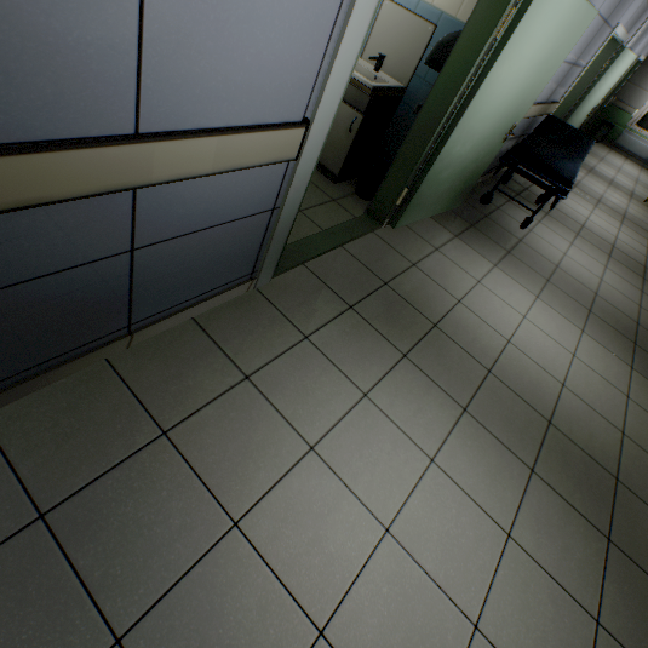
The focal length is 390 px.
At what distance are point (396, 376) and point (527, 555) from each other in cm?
110

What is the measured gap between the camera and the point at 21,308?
1.33 meters

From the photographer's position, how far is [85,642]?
1.28 metres

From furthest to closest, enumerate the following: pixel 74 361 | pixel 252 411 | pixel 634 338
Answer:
pixel 634 338, pixel 252 411, pixel 74 361

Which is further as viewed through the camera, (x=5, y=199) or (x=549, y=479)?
(x=549, y=479)

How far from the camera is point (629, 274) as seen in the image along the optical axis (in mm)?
5296

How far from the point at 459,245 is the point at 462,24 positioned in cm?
193

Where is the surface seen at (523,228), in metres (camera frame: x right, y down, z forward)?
(2.53, -1.23, 4.94)

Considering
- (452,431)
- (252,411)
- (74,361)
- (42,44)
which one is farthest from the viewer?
(452,431)

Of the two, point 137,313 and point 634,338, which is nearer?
point 137,313

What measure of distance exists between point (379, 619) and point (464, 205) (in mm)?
4412

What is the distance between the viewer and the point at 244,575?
5.09 feet

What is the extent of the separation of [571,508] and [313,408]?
163 centimetres

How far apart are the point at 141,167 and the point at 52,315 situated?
69cm

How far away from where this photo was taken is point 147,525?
5.02 ft

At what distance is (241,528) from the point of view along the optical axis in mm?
1649

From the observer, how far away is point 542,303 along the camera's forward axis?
152 inches

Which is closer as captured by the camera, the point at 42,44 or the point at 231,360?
the point at 42,44

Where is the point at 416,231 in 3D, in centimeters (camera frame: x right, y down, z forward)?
(92, -94, 388)

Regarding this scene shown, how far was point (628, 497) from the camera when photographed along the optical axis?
260 cm

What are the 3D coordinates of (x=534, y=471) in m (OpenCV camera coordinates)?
(1.27, 0.88, 2.44)

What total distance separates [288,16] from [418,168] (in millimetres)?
2213

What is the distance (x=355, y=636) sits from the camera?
1573mm
